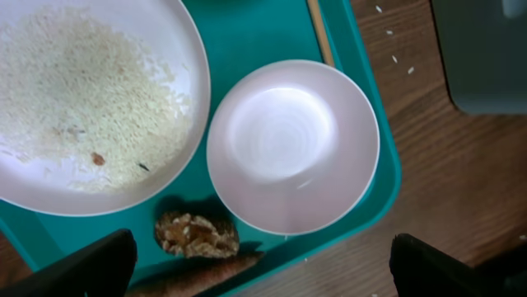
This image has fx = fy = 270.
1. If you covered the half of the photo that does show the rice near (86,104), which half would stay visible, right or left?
right
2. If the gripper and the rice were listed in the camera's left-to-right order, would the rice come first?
yes
